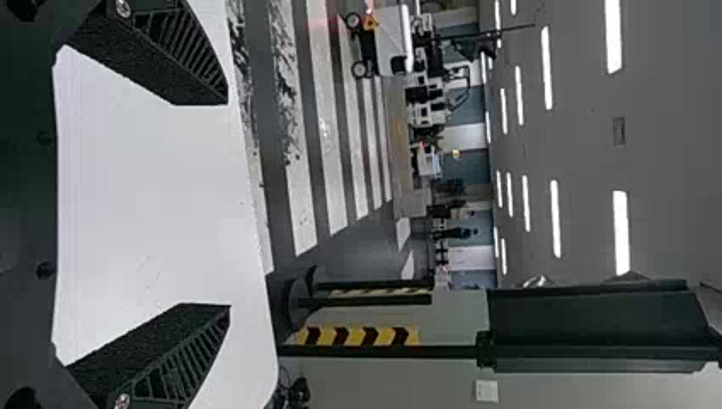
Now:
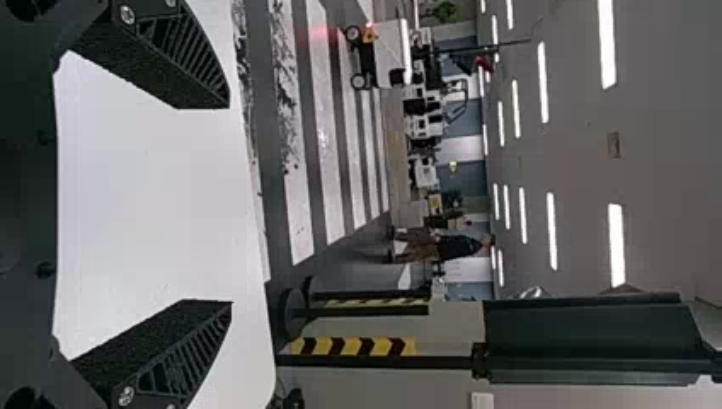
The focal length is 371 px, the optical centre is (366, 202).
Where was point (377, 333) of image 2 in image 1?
[380, 322]
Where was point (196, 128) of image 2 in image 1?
[191, 118]
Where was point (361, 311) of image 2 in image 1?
[365, 300]
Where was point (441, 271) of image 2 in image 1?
[445, 260]
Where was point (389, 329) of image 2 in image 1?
[392, 319]
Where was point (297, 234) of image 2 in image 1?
[299, 225]
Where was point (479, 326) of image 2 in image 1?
[483, 315]
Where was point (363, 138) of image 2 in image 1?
[365, 128]
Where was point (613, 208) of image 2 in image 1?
[618, 196]
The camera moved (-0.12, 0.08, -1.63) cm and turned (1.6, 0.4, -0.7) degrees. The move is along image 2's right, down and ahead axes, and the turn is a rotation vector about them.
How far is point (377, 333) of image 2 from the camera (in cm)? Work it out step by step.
Same point in image 1: (380, 322)
Lens distortion: small
Corrected for the turn = (380, 322) rotated by (-1.6, -0.4, 0.7) degrees = (376, 334)
Parallax in x = 376 - 377 = -1 px, too small to triangulate
Depth ≈ 249.2 cm
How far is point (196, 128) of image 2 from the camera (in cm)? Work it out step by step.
Same point in image 1: (191, 118)
Lens distortion: small
Corrected for the turn = (191, 118) rotated by (-1.6, -0.4, 0.7) degrees = (190, 126)
Parallax in x = 190 - 196 = -6 px, too small to triangulate
Depth ≈ 48.5 cm
